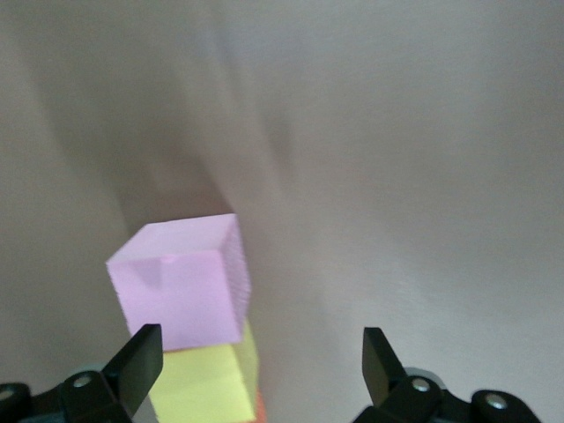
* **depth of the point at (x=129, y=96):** 209 mm
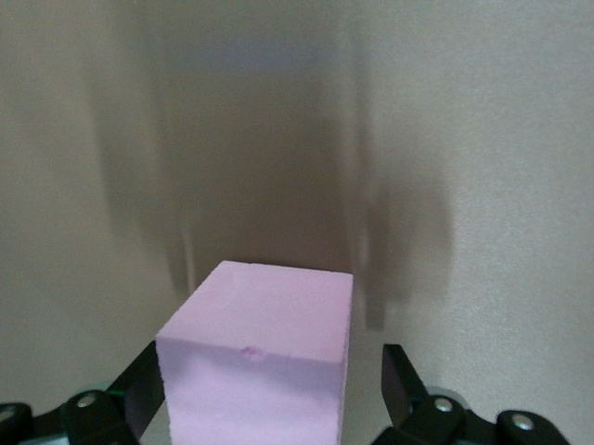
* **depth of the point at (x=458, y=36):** 121 mm
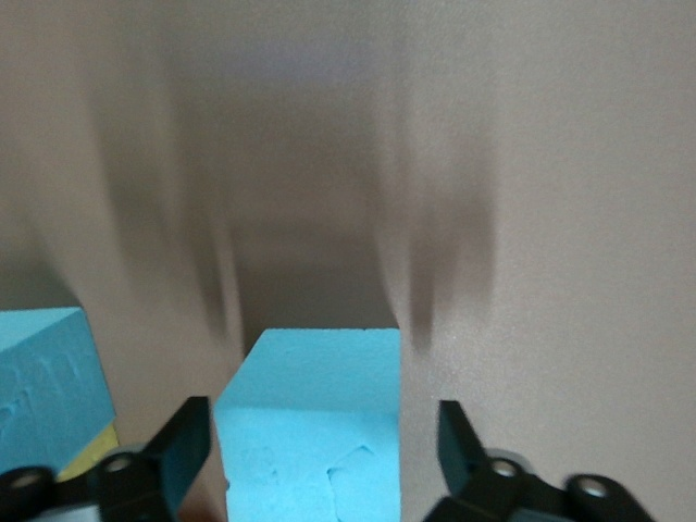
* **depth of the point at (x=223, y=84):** 156 mm
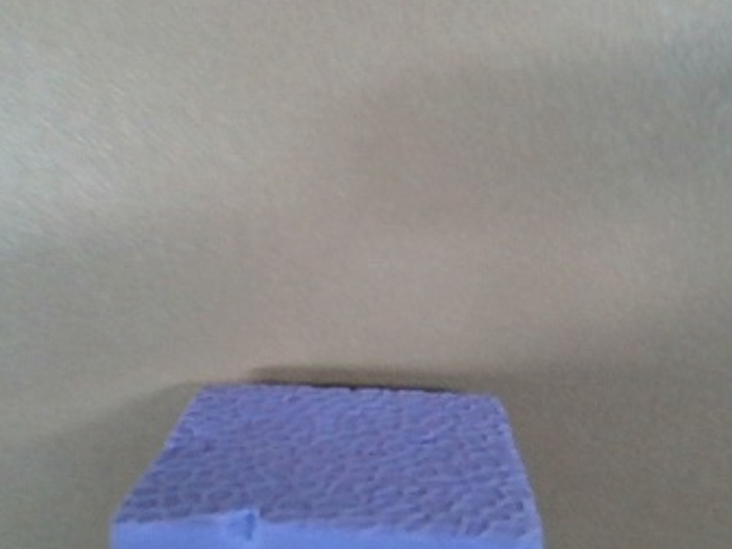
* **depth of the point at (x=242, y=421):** 148 mm
